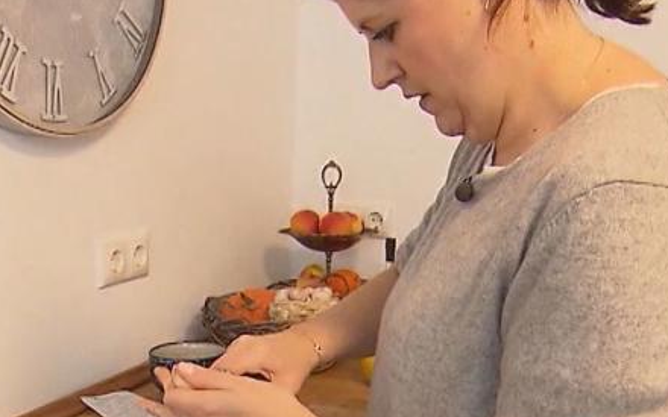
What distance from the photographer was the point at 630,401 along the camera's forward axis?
0.64 metres

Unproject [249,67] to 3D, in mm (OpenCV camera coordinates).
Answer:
(-148, -249, 1770)

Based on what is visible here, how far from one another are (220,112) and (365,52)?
1.16ft

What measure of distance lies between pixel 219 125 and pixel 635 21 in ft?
2.88

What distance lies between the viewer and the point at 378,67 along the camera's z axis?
2.85ft

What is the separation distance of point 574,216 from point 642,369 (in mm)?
114

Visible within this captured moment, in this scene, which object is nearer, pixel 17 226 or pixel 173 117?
pixel 17 226

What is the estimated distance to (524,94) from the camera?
81 cm

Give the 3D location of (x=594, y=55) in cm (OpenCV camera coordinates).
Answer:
(21, -12, 80)

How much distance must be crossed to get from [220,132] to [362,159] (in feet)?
1.10

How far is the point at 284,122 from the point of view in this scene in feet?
6.28

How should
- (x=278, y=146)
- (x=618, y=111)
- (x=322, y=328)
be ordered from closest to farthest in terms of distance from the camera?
1. (x=618, y=111)
2. (x=322, y=328)
3. (x=278, y=146)

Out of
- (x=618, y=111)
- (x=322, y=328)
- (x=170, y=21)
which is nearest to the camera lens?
(x=618, y=111)

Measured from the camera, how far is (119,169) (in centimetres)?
145

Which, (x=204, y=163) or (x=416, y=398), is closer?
(x=416, y=398)

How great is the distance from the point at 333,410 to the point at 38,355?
1.33 ft

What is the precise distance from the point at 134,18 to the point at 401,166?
2.14ft

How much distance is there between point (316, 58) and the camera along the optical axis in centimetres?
194

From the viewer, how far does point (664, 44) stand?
1.68m

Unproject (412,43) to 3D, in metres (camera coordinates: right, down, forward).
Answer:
(0.06, -0.13, 0.81)

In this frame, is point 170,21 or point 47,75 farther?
point 170,21

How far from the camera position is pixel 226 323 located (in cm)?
153

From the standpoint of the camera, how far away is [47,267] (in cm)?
133
